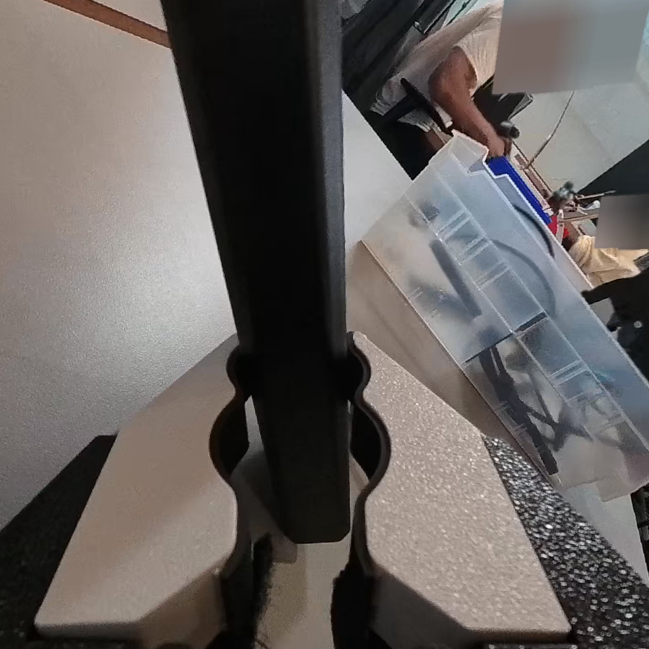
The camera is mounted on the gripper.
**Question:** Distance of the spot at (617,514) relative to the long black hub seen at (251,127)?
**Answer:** Estimated: 22.4 inches.

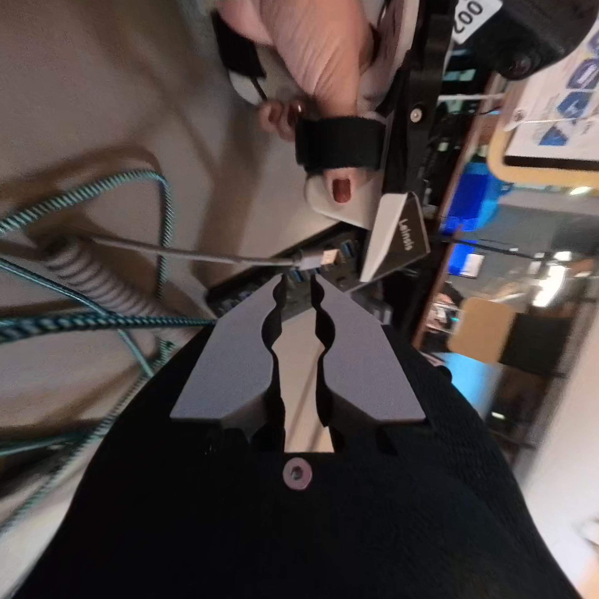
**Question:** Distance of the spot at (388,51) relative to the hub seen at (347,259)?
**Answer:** Estimated: 4.5 inches.

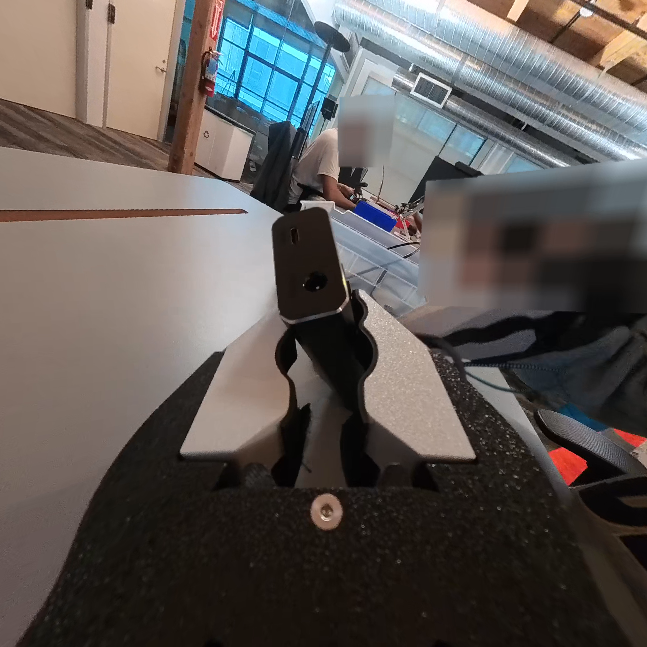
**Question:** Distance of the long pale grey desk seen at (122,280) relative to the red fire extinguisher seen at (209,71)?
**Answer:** Estimated: 144.4 inches.

